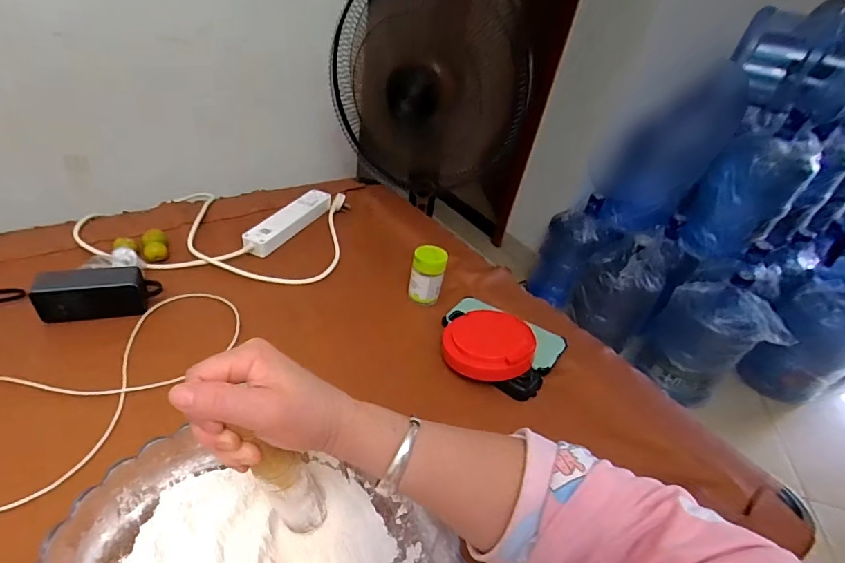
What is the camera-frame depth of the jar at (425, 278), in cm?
68.1
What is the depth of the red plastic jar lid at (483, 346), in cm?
59.0
